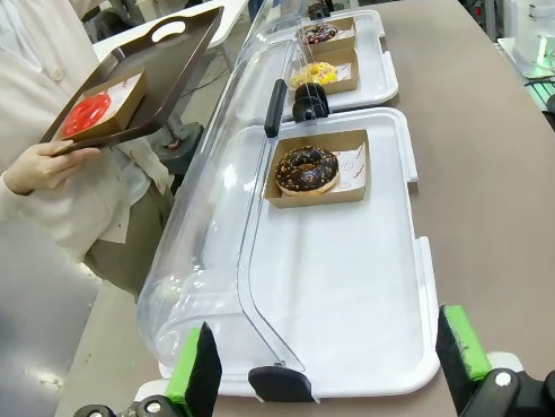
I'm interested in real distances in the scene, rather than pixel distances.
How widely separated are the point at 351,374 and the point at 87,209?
576 mm

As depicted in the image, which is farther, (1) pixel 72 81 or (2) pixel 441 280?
(1) pixel 72 81

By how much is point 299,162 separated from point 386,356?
1.022ft

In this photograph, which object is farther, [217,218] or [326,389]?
[326,389]

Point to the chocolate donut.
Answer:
(307, 166)

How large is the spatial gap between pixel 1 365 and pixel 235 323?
207.5 cm

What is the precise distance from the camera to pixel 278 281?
491 mm

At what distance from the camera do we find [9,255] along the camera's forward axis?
2261 mm

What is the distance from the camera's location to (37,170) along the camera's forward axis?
0.522m

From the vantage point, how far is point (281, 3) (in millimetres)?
653

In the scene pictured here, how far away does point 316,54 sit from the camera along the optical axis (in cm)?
87.1

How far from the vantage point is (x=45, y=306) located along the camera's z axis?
6.114ft

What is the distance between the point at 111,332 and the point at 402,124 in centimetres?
152.9

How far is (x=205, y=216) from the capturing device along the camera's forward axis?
1.098ft

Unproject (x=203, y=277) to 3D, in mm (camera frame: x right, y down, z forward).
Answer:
(-56, 52, 306)

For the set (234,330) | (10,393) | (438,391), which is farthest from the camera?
(10,393)

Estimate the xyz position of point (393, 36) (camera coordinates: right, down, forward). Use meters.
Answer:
(0.268, -0.400, 0.872)

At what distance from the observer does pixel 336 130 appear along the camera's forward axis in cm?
64.2
